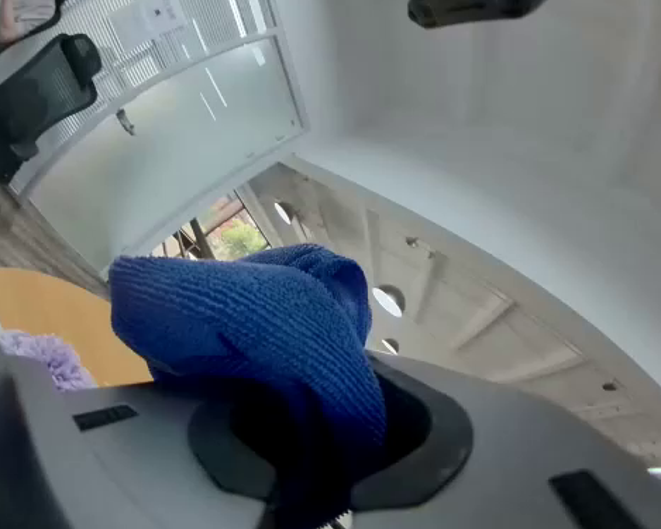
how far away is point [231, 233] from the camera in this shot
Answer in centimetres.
592.9 centimetres.
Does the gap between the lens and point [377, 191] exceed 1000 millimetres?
Yes.
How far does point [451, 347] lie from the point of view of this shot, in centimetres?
529.5 centimetres.
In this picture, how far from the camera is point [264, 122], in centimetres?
162.7 centimetres.
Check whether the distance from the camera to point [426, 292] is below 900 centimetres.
Yes.
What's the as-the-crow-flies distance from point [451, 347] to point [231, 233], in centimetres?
705.0 centimetres.
